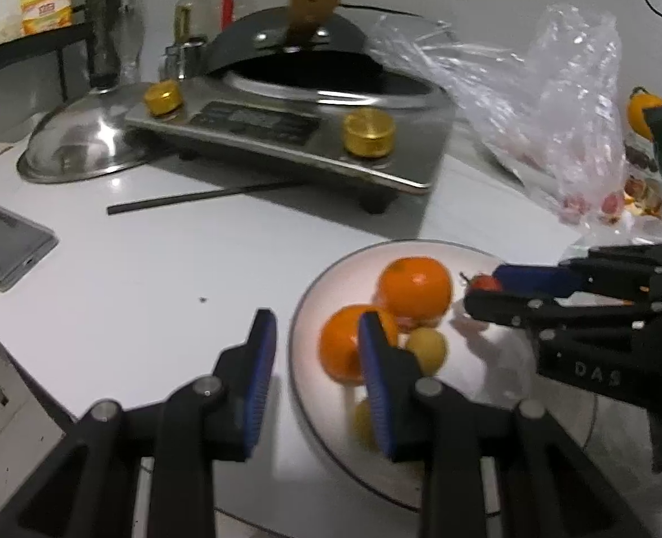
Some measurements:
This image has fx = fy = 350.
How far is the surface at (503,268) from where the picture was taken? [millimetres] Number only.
197
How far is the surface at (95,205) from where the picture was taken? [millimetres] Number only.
282
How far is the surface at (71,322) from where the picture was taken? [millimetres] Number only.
180
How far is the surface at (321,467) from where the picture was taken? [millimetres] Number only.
143
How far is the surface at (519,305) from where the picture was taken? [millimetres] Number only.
154
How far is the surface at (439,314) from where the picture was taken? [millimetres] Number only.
190
